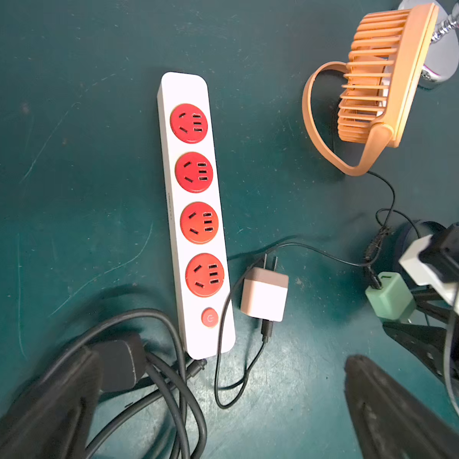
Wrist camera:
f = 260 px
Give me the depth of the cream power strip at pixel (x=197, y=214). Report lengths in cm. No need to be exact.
23
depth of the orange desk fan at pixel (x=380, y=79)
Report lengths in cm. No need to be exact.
25
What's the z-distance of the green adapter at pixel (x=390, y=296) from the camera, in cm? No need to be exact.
28
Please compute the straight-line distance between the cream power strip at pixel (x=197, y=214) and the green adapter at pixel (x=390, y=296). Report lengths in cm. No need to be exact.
23
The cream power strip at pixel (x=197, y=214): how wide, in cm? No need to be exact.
5
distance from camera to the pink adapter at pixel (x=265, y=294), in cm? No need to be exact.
25
